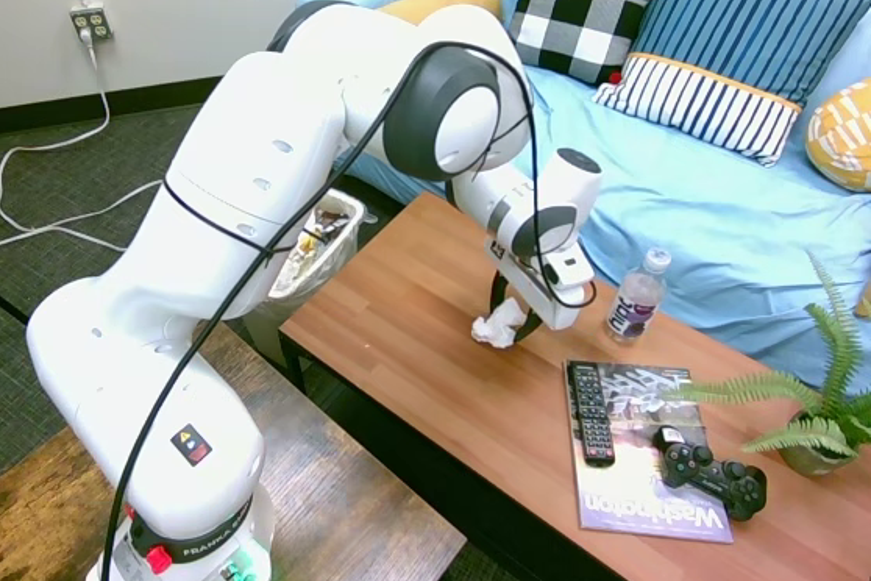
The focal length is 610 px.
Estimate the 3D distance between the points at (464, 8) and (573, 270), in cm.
47.3
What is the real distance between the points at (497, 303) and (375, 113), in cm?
67.4
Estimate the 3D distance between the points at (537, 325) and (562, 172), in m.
0.29
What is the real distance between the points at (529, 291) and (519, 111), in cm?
44.3
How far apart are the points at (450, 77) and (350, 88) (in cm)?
8.0
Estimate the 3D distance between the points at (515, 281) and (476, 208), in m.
0.20
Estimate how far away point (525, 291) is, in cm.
96.2
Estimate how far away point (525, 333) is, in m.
0.99
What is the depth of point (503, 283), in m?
1.02
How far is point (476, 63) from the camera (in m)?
0.45
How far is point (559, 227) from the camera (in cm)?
79.8
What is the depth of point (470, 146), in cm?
45.0
